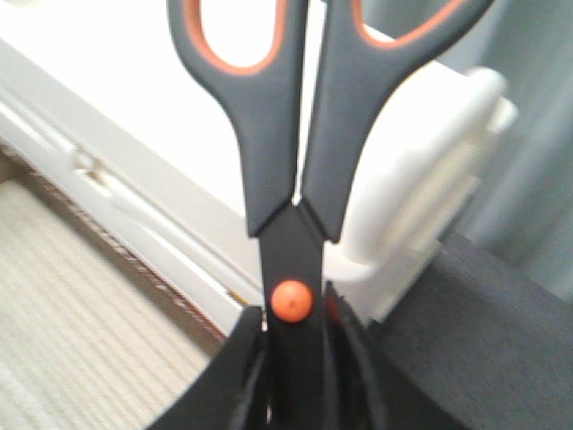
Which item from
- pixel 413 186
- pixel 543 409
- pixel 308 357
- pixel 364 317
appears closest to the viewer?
pixel 308 357

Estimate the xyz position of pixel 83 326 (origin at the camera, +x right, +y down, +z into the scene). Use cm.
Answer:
(-15.2, 8.3, 37.5)

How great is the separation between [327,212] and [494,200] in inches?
22.93

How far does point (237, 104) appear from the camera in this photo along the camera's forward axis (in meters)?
0.111

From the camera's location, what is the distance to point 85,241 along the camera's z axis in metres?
0.427

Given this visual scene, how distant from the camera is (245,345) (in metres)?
0.092

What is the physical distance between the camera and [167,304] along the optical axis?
40.1 centimetres

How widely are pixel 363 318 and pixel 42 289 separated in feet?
0.840

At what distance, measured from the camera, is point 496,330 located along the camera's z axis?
0.605 metres

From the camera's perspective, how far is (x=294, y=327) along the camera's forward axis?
0.106 m

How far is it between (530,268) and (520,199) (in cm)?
10.3

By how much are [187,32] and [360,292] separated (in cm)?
16.5

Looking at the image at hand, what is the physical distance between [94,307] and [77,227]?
0.085 meters

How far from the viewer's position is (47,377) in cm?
34.5

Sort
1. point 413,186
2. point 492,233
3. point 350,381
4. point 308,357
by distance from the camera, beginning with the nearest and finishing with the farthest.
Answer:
point 350,381 < point 308,357 < point 413,186 < point 492,233

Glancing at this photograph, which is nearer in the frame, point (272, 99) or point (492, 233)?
point (272, 99)

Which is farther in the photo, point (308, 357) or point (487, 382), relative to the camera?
point (487, 382)

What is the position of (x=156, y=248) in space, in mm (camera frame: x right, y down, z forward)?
(-79, 20, 302)

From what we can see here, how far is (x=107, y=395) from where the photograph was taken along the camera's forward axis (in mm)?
345

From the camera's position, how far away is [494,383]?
1.828 feet

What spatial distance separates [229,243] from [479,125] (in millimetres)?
161

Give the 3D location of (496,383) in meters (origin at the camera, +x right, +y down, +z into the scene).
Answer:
(0.234, 0.186, 0.558)

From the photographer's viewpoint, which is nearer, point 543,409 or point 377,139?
point 377,139
